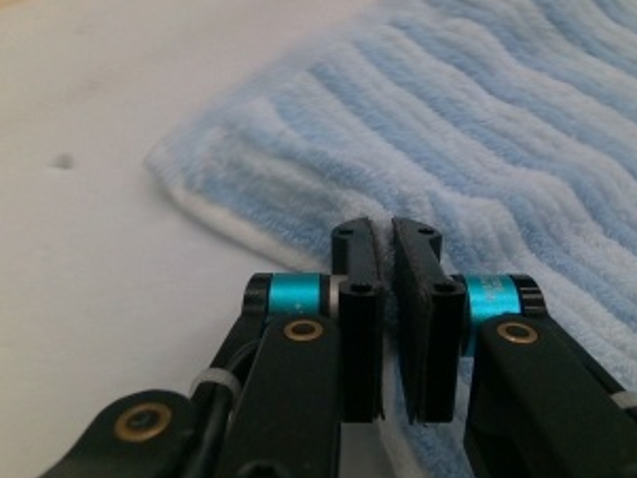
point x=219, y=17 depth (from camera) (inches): 6.9
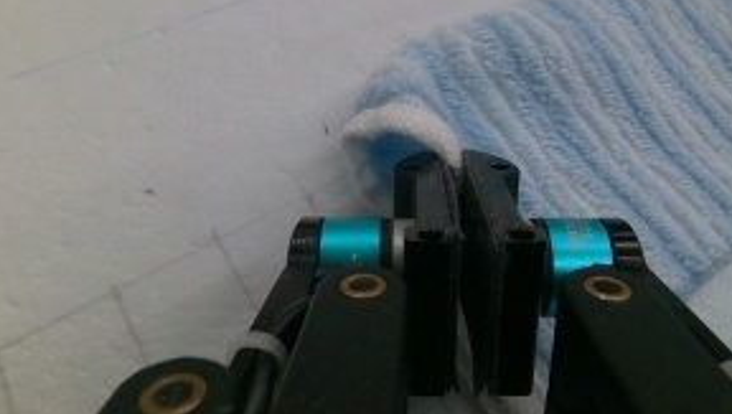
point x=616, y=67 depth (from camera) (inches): 5.6
